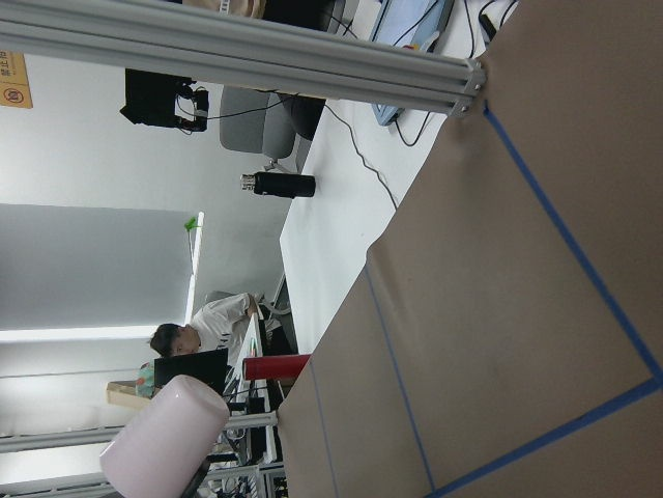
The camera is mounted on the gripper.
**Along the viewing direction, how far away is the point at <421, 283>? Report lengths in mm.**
Approx. 711 millimeters

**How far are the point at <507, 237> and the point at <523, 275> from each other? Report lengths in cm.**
Approx. 5.0 centimeters

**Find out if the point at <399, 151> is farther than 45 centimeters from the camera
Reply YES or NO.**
YES

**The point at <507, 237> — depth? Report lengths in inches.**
Approx. 21.4 inches

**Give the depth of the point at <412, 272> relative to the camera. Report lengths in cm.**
Approx. 73.4 centimeters

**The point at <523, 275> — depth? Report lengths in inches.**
Approx. 20.4 inches

